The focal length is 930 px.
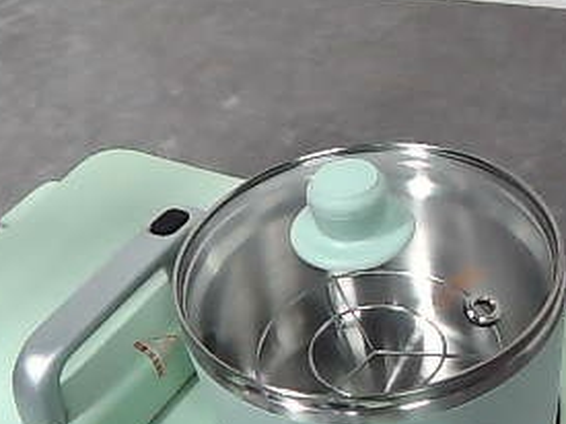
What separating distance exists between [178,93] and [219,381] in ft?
1.623

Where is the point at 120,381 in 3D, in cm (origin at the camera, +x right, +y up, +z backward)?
(-7.8, -8.2, -43.7)

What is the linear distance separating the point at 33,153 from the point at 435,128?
0.335 metres

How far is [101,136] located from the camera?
789mm

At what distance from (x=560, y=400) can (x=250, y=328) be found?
0.462 ft

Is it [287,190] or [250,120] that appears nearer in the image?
[287,190]

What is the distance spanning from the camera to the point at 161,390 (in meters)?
0.453

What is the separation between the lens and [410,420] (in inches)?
13.32

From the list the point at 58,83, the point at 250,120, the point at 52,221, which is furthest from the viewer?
the point at 58,83

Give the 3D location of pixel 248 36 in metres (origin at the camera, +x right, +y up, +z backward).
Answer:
(-0.033, 0.165, -0.883)

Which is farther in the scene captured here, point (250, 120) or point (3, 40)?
point (3, 40)

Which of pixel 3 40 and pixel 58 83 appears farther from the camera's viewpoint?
pixel 3 40

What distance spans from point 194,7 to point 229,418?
650 mm

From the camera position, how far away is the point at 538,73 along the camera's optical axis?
0.742m

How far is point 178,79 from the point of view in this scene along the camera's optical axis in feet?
2.767

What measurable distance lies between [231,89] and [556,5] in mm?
274

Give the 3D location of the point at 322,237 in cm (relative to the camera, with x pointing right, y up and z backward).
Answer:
(1.5, -1.0, -37.2)

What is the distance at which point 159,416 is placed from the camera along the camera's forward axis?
1.502ft

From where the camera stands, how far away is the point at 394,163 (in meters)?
0.436

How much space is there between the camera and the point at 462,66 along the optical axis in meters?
0.771

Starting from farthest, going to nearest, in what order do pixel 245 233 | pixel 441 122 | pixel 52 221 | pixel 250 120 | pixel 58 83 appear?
pixel 58 83, pixel 250 120, pixel 441 122, pixel 52 221, pixel 245 233

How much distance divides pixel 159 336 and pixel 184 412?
0.040 meters

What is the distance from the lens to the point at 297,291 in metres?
0.422
